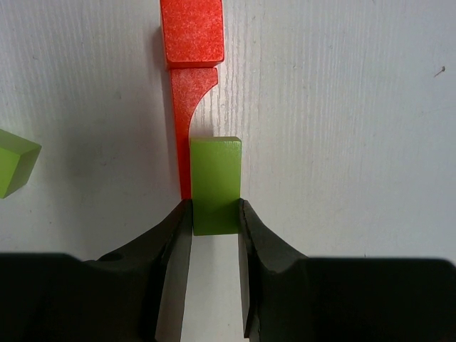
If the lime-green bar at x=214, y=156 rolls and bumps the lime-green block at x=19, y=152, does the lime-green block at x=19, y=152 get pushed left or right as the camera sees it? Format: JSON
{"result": "left"}
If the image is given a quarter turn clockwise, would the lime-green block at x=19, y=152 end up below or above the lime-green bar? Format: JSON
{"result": "above"}
